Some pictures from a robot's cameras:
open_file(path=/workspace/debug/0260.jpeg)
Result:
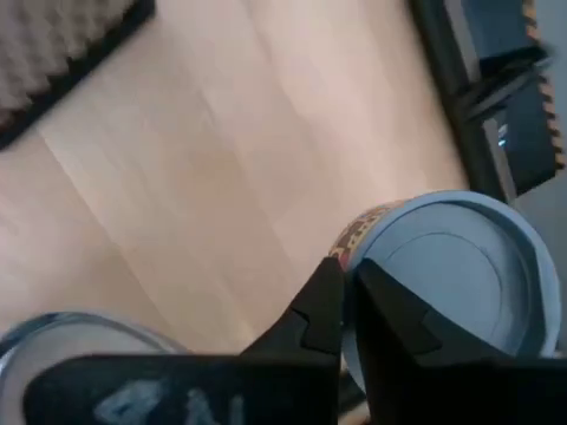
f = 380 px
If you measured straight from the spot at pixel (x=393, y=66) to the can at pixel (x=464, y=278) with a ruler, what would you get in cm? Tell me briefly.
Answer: approx 19.3 centimetres
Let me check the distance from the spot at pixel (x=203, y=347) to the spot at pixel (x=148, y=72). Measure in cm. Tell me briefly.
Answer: My estimate is 18.6 centimetres.
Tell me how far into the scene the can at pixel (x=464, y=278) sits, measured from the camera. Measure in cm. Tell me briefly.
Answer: About 11.2 centimetres from the camera.
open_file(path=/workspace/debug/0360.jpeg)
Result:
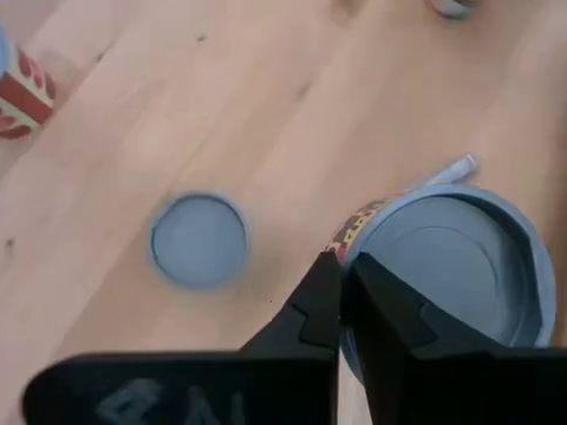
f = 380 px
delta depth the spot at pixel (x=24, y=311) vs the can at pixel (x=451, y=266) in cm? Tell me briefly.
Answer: It's 14.8 centimetres farther away.
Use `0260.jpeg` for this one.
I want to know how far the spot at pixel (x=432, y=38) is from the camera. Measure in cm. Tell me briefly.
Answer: Somewhere near 25.1 centimetres.
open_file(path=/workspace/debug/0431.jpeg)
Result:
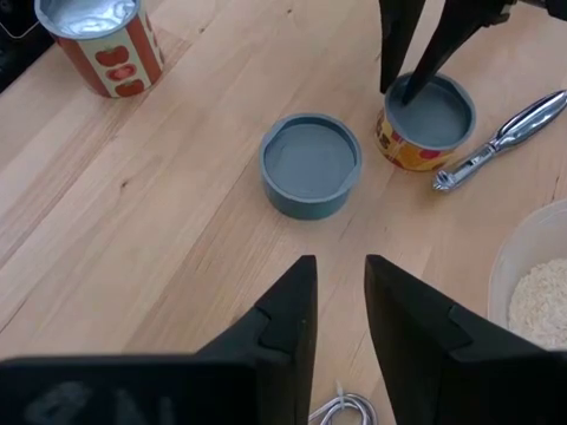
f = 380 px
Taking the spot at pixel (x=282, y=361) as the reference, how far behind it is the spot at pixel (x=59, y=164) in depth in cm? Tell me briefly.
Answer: That's about 22.2 centimetres.
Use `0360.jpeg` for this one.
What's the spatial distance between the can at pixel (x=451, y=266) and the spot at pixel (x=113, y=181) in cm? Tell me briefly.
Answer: approx 24.1 centimetres
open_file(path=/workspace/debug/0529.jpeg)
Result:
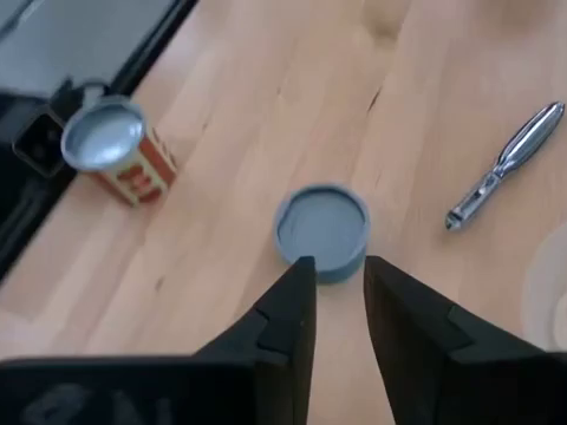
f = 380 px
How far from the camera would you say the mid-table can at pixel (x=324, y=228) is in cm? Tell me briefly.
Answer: 25.9 centimetres or so.
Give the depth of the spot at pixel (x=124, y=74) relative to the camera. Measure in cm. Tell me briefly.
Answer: Its depth is about 39.4 centimetres.
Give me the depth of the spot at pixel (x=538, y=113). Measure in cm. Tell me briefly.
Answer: 30.0 centimetres, roughly.
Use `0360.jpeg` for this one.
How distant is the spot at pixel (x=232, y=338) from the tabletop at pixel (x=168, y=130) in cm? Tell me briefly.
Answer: Just about 15.8 centimetres.
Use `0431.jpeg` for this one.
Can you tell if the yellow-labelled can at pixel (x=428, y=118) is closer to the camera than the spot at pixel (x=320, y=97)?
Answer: yep
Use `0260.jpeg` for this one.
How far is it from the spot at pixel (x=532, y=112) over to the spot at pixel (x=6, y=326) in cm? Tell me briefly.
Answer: Close to 38.6 centimetres.
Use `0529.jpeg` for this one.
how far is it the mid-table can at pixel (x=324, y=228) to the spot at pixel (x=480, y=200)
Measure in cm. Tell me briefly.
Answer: Around 11.6 centimetres, point to point.
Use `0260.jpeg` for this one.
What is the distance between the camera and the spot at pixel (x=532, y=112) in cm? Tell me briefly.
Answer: Somewhere near 27.2 centimetres.
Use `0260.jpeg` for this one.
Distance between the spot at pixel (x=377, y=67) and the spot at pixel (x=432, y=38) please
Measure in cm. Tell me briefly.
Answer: It's about 4.2 centimetres.
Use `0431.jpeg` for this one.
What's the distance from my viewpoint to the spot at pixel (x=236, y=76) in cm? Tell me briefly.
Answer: Maybe 30.2 centimetres.
